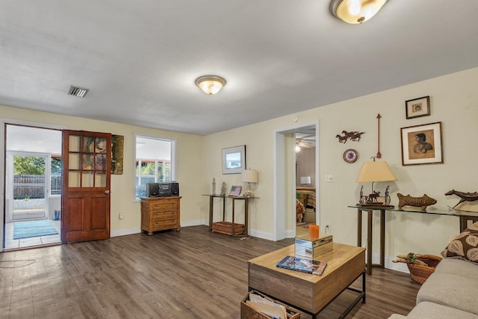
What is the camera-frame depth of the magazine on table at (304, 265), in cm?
171.3
